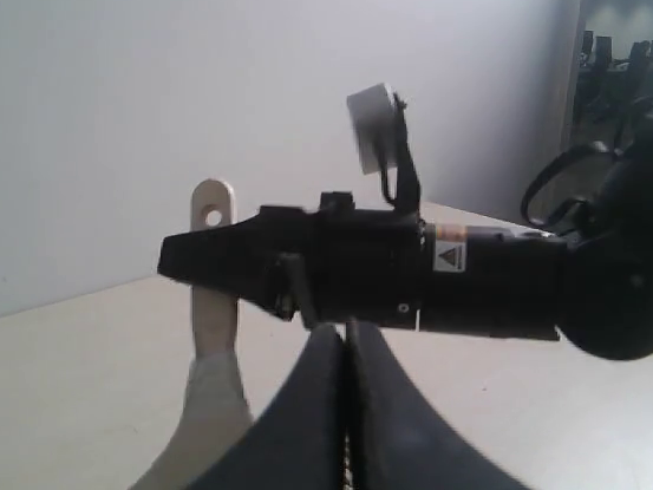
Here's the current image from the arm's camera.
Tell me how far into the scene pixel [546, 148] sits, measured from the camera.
Approx. 1.307 m
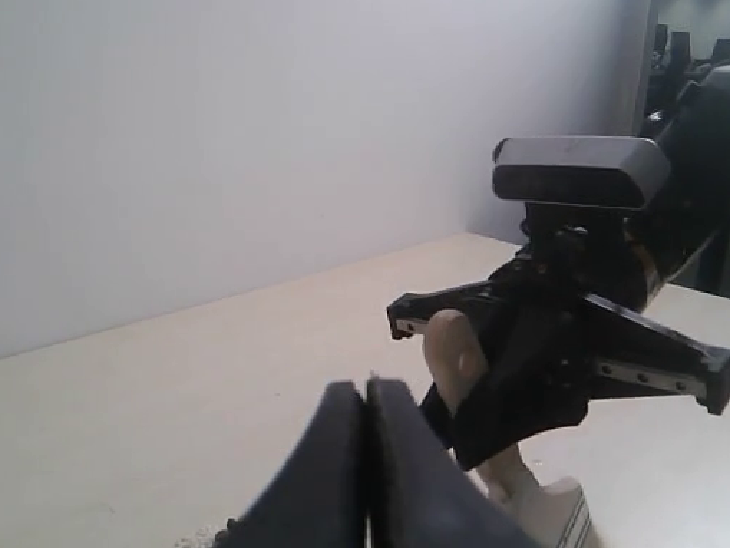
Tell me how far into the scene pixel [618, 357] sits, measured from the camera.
Approx. 0.292 m
